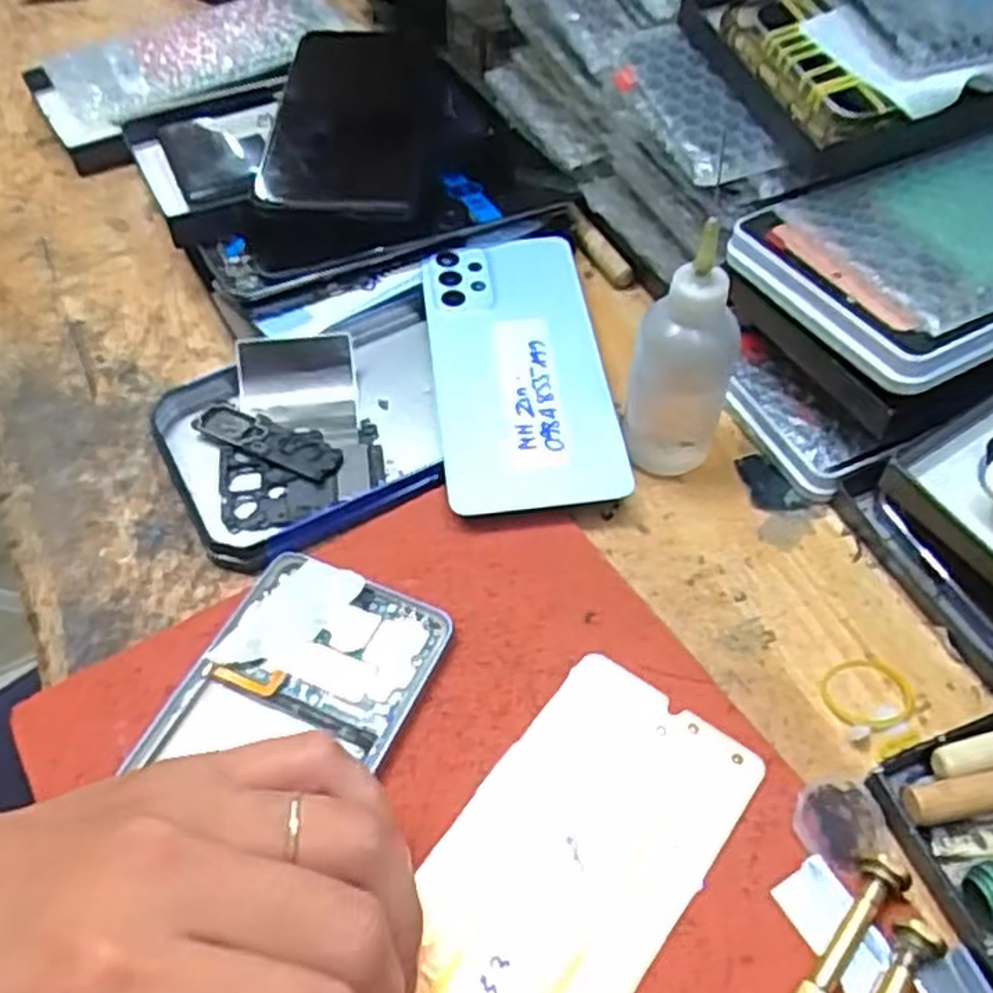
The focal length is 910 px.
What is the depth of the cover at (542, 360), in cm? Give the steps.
Endpoints: (506, 242), (540, 511)
Physical size: about 11.4 cm
Apparent size = sqrt((540 - 506)^2 + (511 - 242)^2) = 271 px
Distance = focal length * physical size / apparent size = 910 * 11.4 / 271 = 38.3 cm
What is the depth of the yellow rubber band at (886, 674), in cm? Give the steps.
Endpoints: (820, 693), (914, 693)
Physical size: about 3.2 cm
Apparent size = 914 - 820 = 94 px
Distance = focal length * physical size / apparent size = 910 * 3.2 / 94 = 31.0 cm
